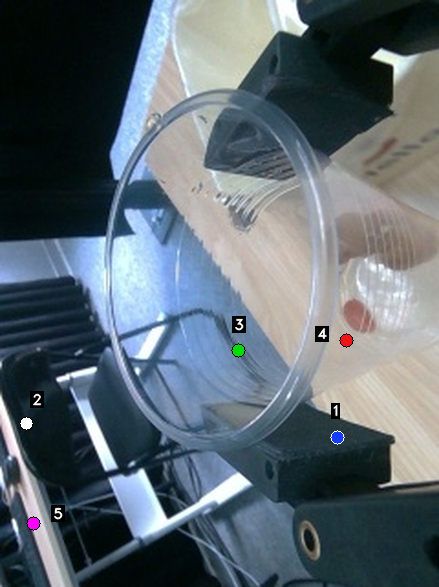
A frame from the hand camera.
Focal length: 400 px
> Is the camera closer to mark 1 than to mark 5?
Yes.
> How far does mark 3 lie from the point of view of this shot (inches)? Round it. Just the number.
6
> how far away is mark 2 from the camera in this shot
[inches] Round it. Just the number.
40
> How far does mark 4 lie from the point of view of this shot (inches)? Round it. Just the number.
3
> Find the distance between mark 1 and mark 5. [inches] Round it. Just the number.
56
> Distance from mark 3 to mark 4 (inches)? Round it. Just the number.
3
